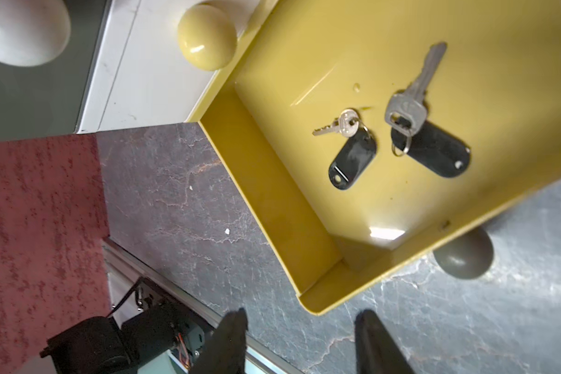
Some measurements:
1. Pick the smaller silver key near (349,124) as your reference: is the shallow yellow plastic drawer near (481,26) to the left or to the right in the frame?
right
2. Say left or right: where is the round olive-grey knob relative to the gripper in the picture?
right
3. Sideways direction to move the gripper away from the longer silver key near (409,107)?
left
4. Vertically in the frame, which direction is the smaller silver key near (349,124) from the shallow yellow plastic drawer near (481,26): down or up?
down
5. Down or up in the picture: which way must the round olive-grey knob go to end up at the longer silver key near (409,107)?
up
